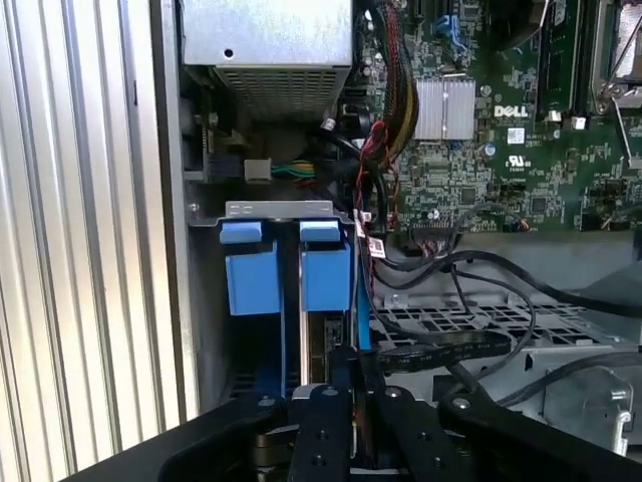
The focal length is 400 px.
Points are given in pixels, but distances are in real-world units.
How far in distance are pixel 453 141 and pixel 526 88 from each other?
6.7 centimetres

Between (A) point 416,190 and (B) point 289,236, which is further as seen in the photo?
(A) point 416,190

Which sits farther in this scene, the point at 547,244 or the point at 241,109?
the point at 547,244

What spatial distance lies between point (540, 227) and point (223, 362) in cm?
26.2

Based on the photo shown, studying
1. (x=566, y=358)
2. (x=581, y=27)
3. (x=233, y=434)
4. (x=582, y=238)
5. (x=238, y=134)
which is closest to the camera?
(x=233, y=434)

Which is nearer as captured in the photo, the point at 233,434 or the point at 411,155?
the point at 233,434

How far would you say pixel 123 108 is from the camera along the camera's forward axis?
299 millimetres

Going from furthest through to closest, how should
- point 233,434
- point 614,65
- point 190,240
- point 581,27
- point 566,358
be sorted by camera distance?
point 614,65 > point 581,27 > point 566,358 > point 190,240 > point 233,434

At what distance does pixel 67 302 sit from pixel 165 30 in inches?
10.32

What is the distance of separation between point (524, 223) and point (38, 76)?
377 millimetres

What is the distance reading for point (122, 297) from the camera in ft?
1.047

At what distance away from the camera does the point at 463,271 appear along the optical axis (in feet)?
1.081

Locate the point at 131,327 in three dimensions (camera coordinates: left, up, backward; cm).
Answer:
(15.4, -6.7, -32.3)

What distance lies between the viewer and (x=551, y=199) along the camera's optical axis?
1.030ft

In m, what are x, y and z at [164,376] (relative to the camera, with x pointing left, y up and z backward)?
(0.131, -0.109, -0.331)

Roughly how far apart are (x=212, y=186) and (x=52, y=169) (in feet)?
0.646

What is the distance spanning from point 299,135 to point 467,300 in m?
0.194

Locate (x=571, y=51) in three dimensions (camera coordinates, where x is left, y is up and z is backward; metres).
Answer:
(-0.174, 0.135, -0.272)

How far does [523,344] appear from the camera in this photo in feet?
0.793

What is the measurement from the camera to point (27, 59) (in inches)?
11.35

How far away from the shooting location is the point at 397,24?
21.9 centimetres

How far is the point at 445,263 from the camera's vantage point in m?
0.301

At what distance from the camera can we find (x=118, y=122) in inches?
11.83
